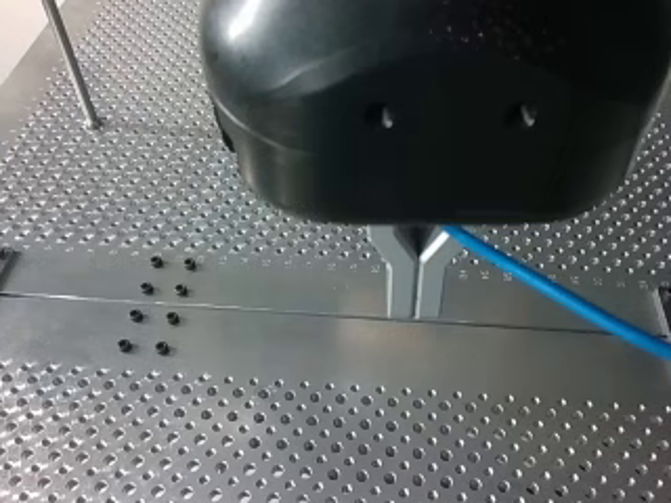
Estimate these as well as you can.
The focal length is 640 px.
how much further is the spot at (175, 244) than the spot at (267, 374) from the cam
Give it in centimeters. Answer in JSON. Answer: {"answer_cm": 9.5}
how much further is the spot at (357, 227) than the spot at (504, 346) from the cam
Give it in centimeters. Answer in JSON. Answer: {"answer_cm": 9.5}
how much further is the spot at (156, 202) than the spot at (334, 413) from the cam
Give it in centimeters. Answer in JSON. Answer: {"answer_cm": 15.9}
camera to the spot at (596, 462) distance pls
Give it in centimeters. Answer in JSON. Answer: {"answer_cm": 44.9}
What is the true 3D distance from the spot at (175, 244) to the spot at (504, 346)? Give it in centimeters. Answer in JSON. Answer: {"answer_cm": 31.1}
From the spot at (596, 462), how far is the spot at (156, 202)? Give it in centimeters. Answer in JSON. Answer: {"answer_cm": 45.8}
